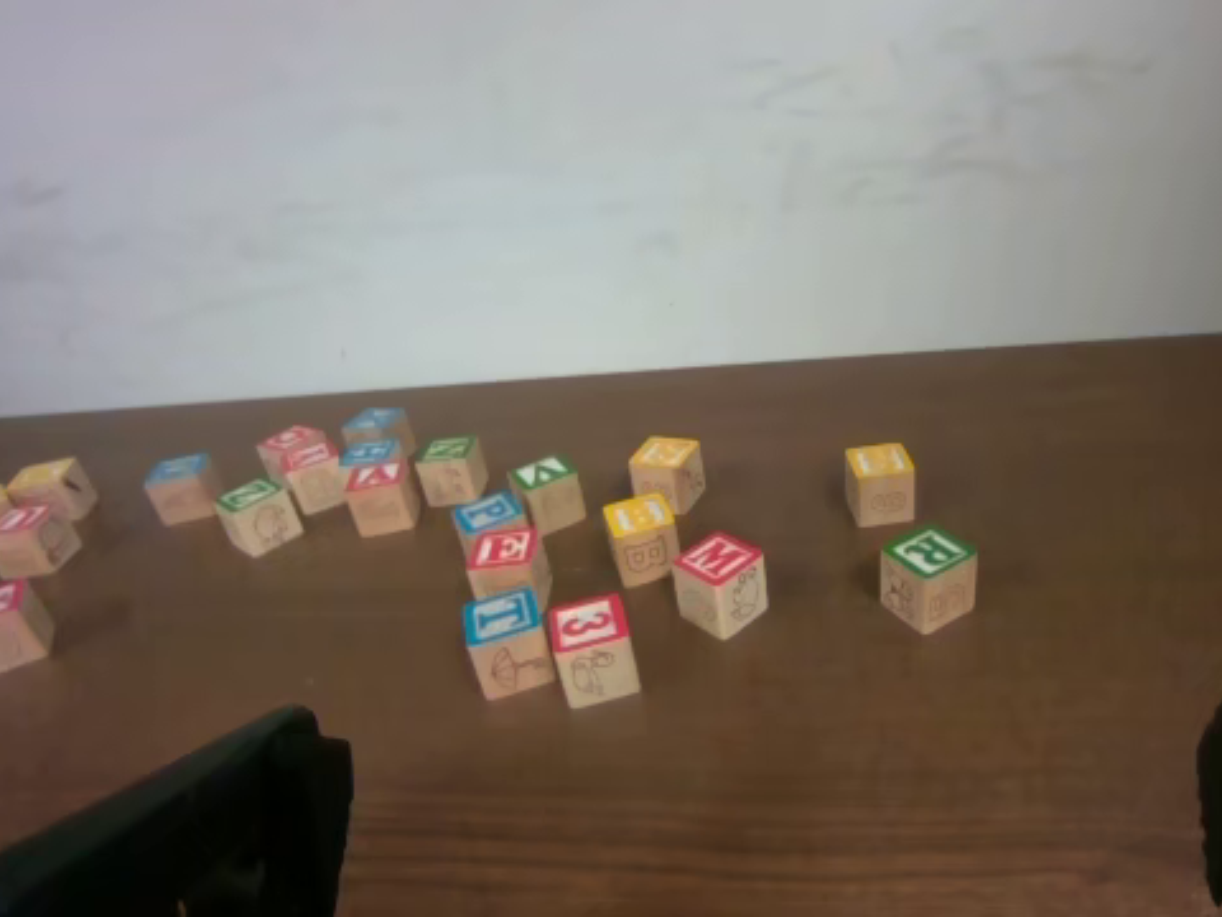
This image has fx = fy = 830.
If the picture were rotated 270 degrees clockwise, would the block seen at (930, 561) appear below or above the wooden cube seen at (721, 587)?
above
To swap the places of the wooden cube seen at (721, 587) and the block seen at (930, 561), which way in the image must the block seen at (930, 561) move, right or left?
left
